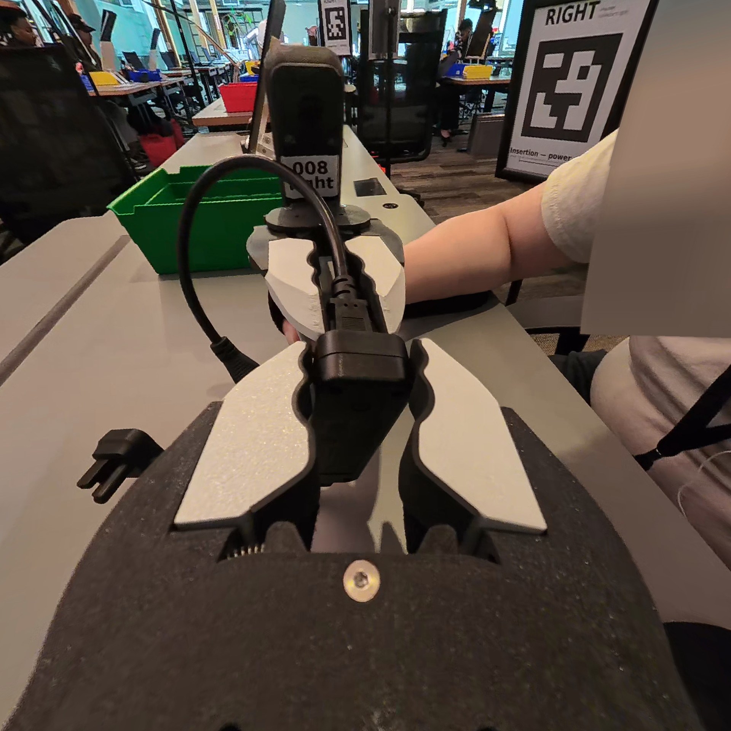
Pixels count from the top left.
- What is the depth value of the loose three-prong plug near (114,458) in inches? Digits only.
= 7.7
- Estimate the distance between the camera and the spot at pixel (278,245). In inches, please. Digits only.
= 7.3
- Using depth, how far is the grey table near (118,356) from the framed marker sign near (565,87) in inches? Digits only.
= 35.2
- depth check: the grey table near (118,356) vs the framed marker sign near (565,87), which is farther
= framed marker sign
